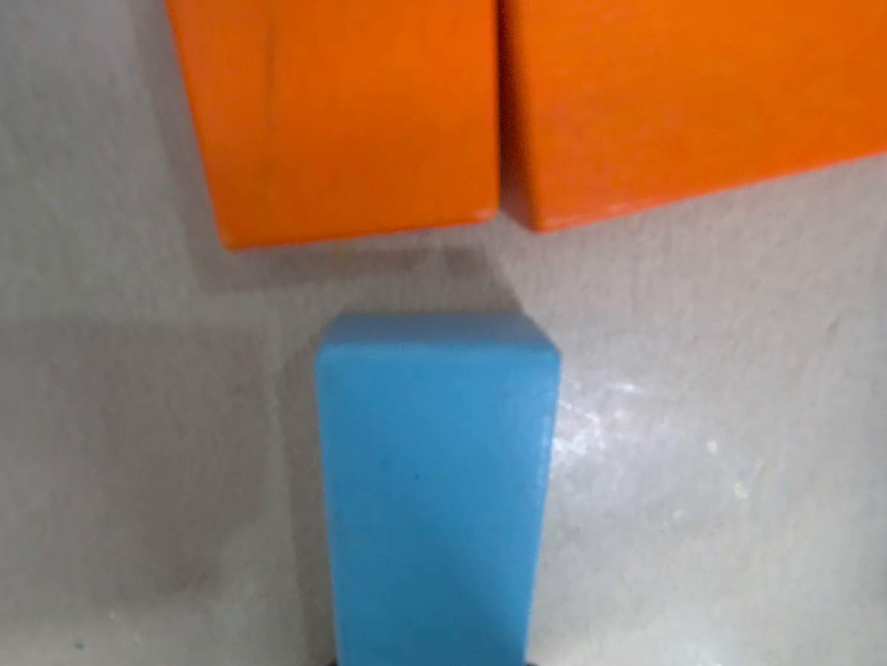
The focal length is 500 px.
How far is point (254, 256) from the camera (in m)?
0.063
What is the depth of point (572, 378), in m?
0.073
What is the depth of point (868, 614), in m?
0.101
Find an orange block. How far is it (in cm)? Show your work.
Pixel: (339, 69)
Opposite edges: (192, 109), (495, 103)
Apparent size = sqrt((495 - 192)^2 + (109 - 103)^2) = 303 px
Physical size: about 3.1 cm
Depth = focal length * physical size / apparent size = 500 * 3.1 / 303 = 5.1 cm
